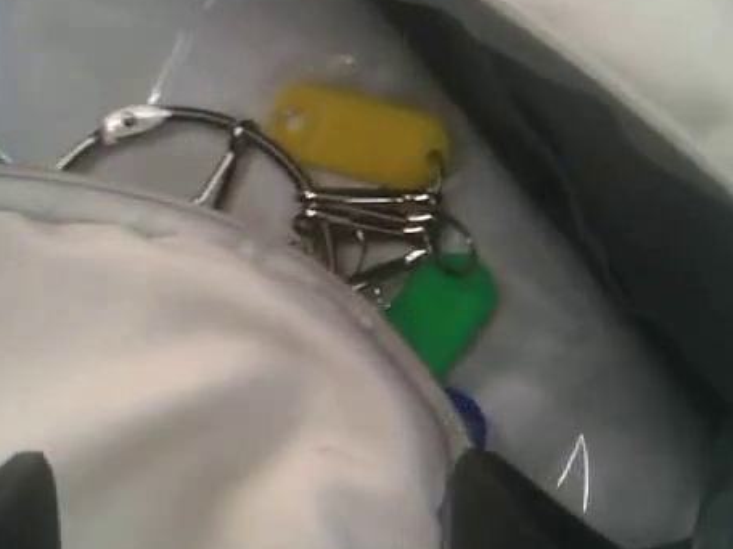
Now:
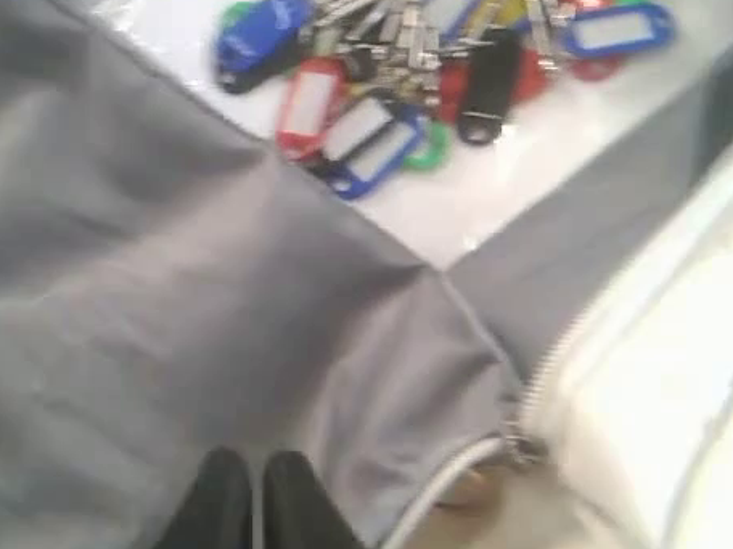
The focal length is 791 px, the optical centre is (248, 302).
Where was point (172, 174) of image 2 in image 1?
out of view
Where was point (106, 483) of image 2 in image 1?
out of view
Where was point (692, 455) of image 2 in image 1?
out of view
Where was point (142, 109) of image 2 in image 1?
out of view
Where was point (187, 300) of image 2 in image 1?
out of view
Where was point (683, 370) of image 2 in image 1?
out of view
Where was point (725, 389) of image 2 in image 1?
out of view
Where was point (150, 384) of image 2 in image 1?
out of view
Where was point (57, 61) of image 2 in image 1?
out of view
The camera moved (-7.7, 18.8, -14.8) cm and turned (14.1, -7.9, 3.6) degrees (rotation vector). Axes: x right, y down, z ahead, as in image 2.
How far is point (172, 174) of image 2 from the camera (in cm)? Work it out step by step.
In image 1: out of view, so can't triangulate
Estimated depth ≈ 29.6 cm
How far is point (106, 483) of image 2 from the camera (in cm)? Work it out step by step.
In image 1: out of view, so can't triangulate
Estimated depth ≈ 29.7 cm
